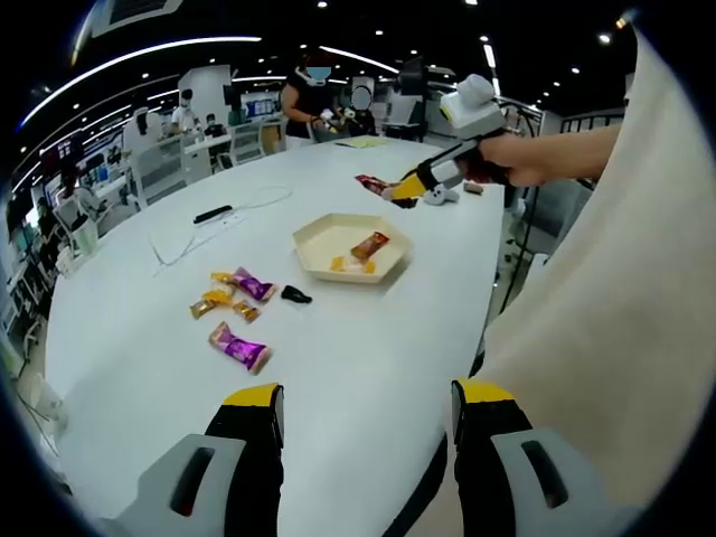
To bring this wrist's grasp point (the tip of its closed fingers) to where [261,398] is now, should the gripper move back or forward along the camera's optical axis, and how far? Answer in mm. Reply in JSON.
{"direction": "back", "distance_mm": 37}

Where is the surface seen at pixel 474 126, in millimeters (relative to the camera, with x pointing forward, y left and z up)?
(217, -131, 172)

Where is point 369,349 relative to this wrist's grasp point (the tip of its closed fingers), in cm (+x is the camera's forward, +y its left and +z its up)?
(16.5, -1.1, -4.5)

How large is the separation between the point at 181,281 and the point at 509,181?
22.39 inches

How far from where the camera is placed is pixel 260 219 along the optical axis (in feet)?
1.76

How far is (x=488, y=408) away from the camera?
0.239 feet

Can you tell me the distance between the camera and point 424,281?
0.39 metres

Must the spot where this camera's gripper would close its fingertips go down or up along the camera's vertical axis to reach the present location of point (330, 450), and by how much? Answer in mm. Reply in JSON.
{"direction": "down", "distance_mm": 126}

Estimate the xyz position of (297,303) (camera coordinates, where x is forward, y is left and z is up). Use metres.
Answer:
(0.340, 0.098, -0.044)

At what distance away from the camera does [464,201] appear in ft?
2.32

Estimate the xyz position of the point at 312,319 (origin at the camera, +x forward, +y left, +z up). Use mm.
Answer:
(320, 70, -63)

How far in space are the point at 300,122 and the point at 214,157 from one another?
1.71m

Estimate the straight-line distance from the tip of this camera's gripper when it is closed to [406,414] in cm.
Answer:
15.2

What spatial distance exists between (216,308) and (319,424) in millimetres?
236

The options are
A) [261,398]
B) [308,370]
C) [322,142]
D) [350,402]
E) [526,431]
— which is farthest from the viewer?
[322,142]

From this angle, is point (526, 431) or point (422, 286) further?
point (422, 286)

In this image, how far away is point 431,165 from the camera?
26.9 cm

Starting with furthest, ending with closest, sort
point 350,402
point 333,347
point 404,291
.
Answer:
point 404,291 → point 333,347 → point 350,402

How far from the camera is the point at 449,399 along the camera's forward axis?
0.24 m

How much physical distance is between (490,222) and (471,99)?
19.15 inches

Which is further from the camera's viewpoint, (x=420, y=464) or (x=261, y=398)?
(x=420, y=464)

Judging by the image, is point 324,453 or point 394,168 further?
point 394,168

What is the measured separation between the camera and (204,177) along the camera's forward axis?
2.17m

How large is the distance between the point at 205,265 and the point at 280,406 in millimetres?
410

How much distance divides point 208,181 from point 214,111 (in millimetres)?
3408

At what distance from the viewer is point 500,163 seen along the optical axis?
0.757 feet

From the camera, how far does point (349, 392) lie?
24.4 cm
